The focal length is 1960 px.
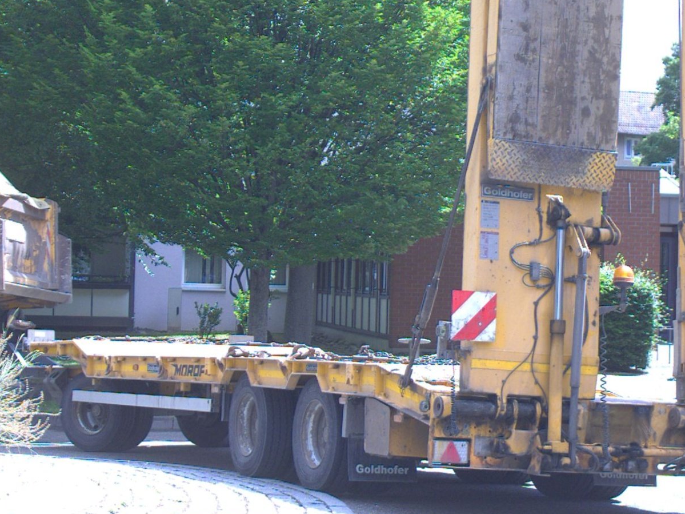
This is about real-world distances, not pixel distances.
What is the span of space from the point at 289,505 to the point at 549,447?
185 cm

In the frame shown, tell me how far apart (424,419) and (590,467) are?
993mm

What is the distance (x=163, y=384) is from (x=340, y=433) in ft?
11.7

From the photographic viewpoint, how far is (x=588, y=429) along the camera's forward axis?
11263 mm

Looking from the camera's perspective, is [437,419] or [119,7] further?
[119,7]

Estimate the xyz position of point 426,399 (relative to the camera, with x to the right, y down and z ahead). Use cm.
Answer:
(49, 83, 1151)

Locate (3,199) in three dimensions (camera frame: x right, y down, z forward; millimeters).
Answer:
(-3462, -587, 19914)

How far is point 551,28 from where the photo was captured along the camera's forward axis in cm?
1119

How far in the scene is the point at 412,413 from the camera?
38.6 ft

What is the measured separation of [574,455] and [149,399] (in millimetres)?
6455

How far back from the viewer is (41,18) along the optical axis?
24874mm

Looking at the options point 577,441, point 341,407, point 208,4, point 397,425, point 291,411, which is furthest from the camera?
point 208,4

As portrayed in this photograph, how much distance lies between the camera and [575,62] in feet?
36.9

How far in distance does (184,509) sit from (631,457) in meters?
2.64

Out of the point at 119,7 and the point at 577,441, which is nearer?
the point at 577,441

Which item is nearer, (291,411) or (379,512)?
(379,512)

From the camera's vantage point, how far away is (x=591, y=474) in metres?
11.1

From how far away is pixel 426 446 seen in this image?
11.8 m

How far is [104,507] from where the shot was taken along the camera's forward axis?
1126cm

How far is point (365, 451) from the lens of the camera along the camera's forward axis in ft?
41.3

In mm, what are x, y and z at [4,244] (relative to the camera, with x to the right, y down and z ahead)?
(-3442, -129, 19881)

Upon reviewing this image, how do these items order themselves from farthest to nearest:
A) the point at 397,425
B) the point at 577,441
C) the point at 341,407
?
the point at 341,407 > the point at 397,425 > the point at 577,441

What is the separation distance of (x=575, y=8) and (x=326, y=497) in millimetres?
3810
